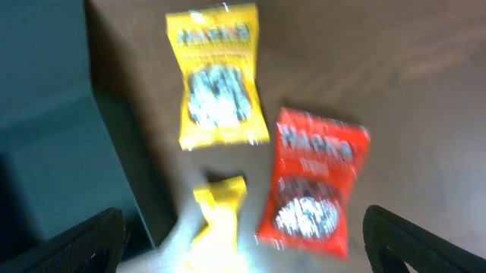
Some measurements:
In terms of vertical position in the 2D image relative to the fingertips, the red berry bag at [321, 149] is further up.
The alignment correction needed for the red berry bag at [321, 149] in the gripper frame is 96mm right and 67mm down.
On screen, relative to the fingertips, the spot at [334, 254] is lower.
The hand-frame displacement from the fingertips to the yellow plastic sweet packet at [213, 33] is 35mm left, 60mm up and 251mm forward.
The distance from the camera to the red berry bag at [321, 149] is 297mm.
